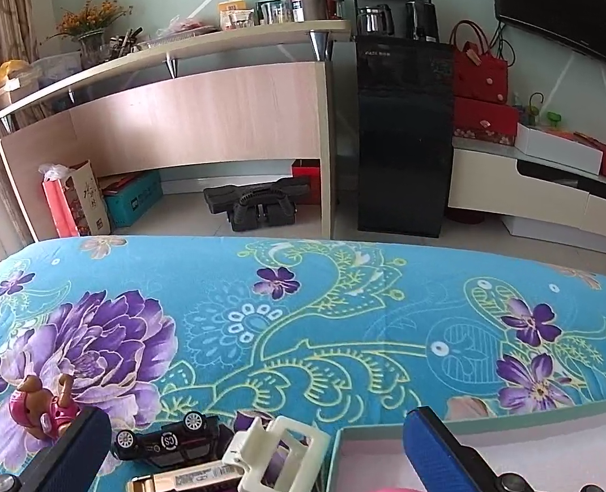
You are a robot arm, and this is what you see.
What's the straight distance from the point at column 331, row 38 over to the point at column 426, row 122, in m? about 0.427 m
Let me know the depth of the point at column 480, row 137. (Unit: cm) about 122.5 cm
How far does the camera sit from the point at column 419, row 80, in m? about 0.989 m
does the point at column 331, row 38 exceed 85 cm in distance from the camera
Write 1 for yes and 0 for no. 1
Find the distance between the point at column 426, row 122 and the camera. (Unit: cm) about 106.5 cm
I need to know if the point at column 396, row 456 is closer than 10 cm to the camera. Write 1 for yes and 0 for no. 0
